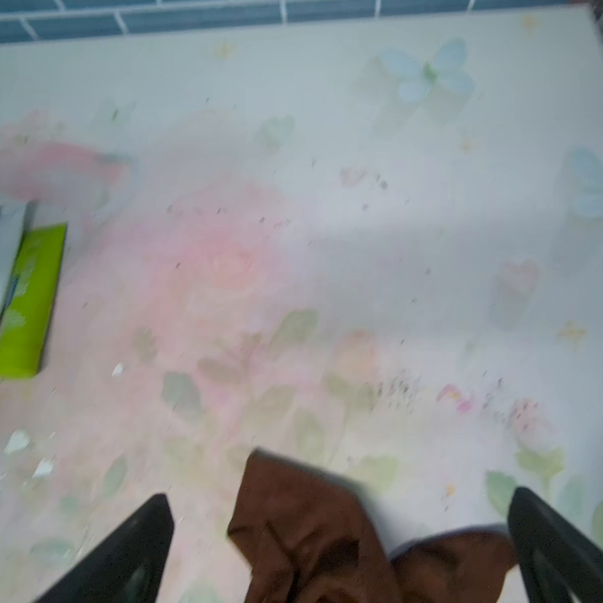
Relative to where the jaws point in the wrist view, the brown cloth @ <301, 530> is 18.7 centimeters down.
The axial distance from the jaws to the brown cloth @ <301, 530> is 11.0 centimeters.
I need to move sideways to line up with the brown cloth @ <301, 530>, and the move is 2.4 centimeters left.
